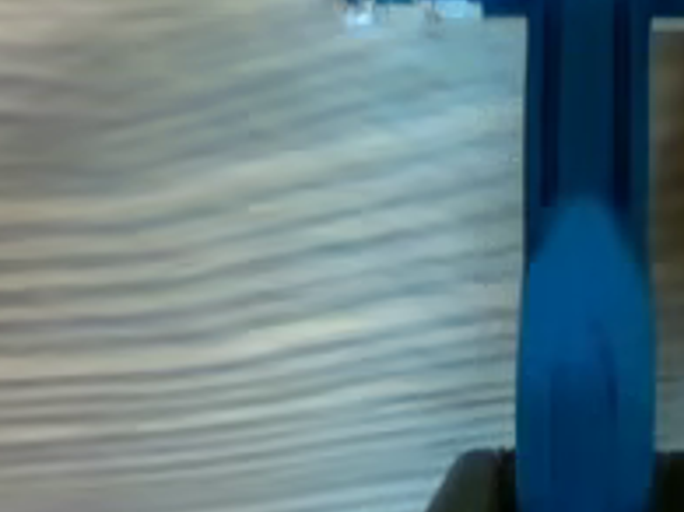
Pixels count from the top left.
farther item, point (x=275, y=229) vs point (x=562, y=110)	point (x=275, y=229)
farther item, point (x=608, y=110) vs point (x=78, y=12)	point (x=78, y=12)
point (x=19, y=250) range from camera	0.153 meters
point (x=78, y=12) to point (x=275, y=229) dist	0.035 meters
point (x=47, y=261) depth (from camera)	0.152 meters
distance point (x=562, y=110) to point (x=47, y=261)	0.083 meters
